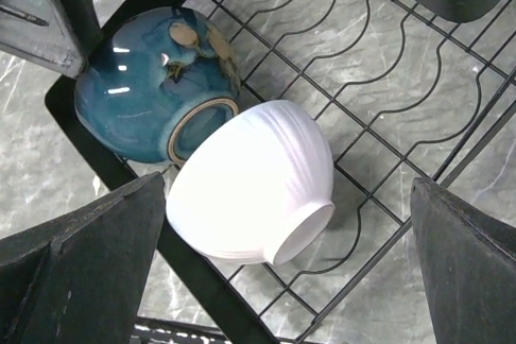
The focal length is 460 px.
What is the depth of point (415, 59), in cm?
36.2
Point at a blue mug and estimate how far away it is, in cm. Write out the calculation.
Position in the image: (157, 85)
Edges: (102, 142), (220, 33)
Apparent size = √((220 − 102)² + (142 − 33)²) = 161 px
True size ≈ 11.1 cm
Depth = focal length × true size ÷ apparent size = 460 × 11.1 ÷ 161 = 31.7 cm
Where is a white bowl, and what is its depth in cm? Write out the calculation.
Position in the image: (248, 200)
Edges: (195, 249), (322, 132)
Apparent size = √((322 − 195)² + (249 − 132)²) = 173 px
True size ≈ 10.7 cm
Depth = focal length × true size ÷ apparent size = 460 × 10.7 ÷ 173 = 28.5 cm
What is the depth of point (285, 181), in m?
0.269
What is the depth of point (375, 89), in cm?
36.8
